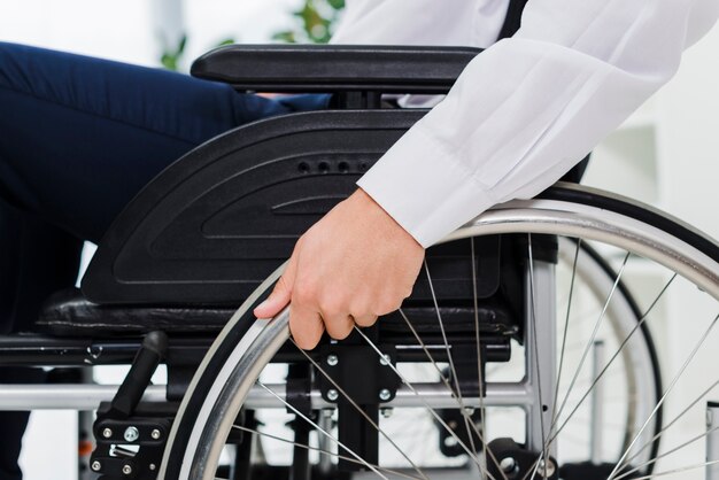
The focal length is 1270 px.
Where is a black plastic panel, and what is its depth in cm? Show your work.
Pixel: (255, 214)
Edges: (93, 258), (441, 159)
Apparent size = sqrt((441 - 93)**2 + (258 - 159)**2) = 362 px
Real size ~ 30.5 cm
Depth = focal length * real size / apparent size = 1270 * 30.5 / 362 = 107.0 cm
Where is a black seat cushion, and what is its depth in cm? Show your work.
Pixel: (211, 319)
Edges: (39, 319), (511, 319)
Apparent size = 511 - 39 = 472 px
Real size ~ 41.0 cm
Depth = focal length * real size / apparent size = 1270 * 41.0 / 472 = 110.3 cm
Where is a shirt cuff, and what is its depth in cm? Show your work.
Pixel: (425, 187)
Edges: (379, 160), (473, 217)
Apparent size = sqrt((473 - 379)**2 + (217 - 160)**2) = 110 px
Real size ~ 8.5 cm
Depth = focal length * real size / apparent size = 1270 * 8.5 / 110 = 98.1 cm
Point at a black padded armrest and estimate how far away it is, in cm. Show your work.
Pixel: (334, 68)
Edges: (192, 68), (479, 52)
Apparent size = sqrt((479 - 192)**2 + (68 - 52)**2) = 287 px
Real size ~ 23.5 cm
Depth = focal length * real size / apparent size = 1270 * 23.5 / 287 = 104.0 cm
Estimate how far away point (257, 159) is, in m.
1.061
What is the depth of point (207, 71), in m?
1.023
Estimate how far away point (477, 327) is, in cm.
109.2
